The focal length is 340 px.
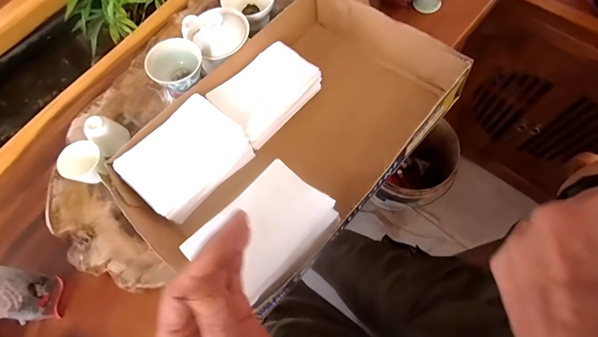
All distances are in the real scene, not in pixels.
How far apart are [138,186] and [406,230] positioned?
984 millimetres

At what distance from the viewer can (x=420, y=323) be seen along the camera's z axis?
1.628ft

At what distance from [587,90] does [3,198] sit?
1203 mm

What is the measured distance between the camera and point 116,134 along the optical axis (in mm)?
487

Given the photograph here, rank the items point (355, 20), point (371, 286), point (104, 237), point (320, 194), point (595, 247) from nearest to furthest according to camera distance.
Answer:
point (595, 247) < point (320, 194) < point (104, 237) < point (355, 20) < point (371, 286)

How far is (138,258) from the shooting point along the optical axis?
0.44 meters

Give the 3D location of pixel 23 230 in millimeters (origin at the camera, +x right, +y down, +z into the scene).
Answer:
(-419, 94, 513)

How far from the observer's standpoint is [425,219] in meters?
1.20

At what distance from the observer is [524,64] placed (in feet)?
2.81

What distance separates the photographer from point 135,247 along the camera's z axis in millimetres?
451

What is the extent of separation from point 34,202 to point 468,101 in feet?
3.86

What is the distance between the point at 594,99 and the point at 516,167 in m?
0.43

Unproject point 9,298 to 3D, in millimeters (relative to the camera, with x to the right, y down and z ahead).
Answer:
(-335, 151, 391)

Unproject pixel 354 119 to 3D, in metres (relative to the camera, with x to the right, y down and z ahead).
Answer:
(0.081, -0.072, 0.493)

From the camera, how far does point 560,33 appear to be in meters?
0.73

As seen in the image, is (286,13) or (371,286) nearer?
(286,13)

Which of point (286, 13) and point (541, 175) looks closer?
point (286, 13)

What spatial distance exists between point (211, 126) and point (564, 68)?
0.82 m

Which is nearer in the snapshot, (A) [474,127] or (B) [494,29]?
(B) [494,29]

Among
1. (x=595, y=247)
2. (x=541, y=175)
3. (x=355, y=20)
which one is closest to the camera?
(x=595, y=247)

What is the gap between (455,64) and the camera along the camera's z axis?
1.434 ft

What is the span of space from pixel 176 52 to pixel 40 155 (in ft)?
1.05

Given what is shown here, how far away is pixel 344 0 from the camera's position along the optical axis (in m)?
0.51
